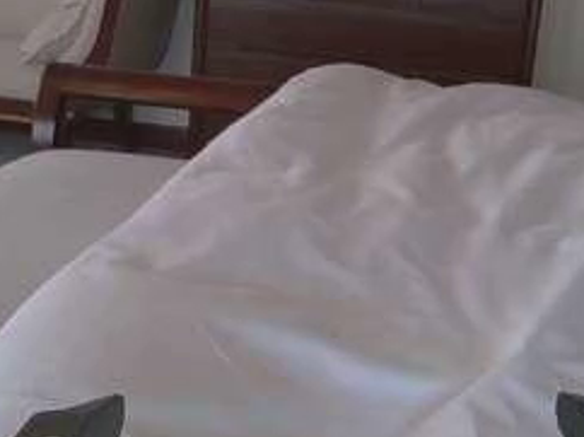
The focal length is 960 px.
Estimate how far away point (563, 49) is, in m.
3.571
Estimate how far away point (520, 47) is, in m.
3.119
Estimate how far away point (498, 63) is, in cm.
314.0
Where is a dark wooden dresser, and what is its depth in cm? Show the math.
Pixel: (290, 1)
Opposite edges: (199, 7), (541, 7)
Size in pixels = 541 - 199 = 342 px
True size ≈ 113.3 cm
Distance = focal length * true size / size in pixels = 960 * 113.3 / 342 = 318.0 cm
